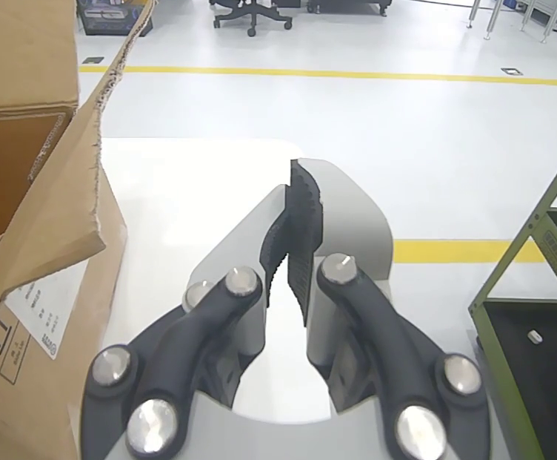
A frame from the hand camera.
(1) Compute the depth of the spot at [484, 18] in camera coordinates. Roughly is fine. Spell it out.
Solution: three hundred eight centimetres
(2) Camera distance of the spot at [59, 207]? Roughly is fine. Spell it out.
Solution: twelve centimetres
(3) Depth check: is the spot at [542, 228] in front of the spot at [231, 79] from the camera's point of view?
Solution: yes
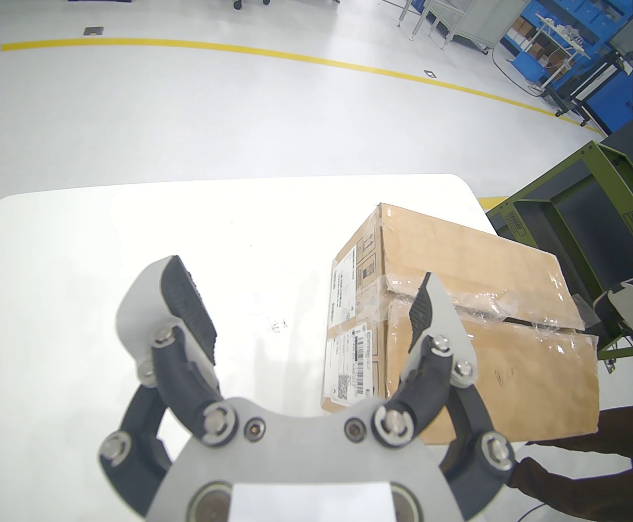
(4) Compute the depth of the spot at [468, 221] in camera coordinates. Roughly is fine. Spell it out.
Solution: fifty-six centimetres
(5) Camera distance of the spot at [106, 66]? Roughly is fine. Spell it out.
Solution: one hundred twenty-six centimetres
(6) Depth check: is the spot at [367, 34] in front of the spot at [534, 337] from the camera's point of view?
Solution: no
